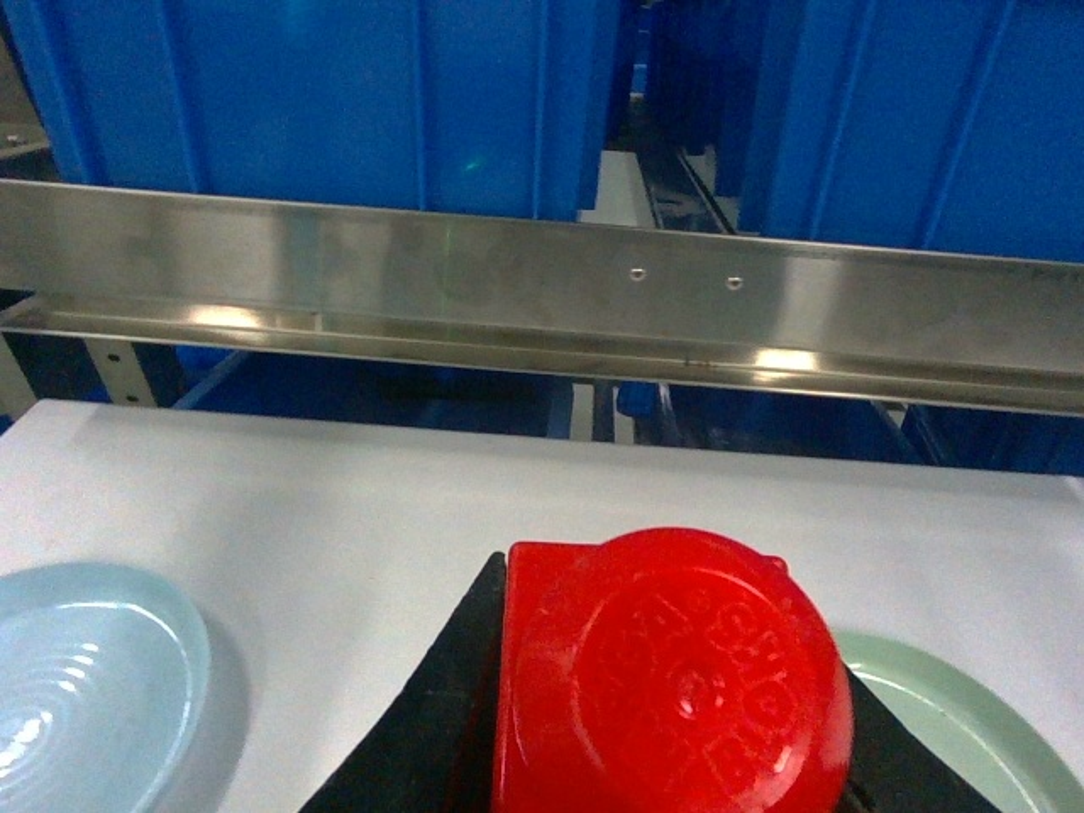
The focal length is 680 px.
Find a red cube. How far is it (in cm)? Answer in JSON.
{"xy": [669, 686], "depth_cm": 6.2}
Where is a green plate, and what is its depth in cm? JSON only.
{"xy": [964, 730], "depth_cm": 34.8}
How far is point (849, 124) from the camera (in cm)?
36.0
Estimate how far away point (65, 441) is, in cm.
48.7
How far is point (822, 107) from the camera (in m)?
0.358
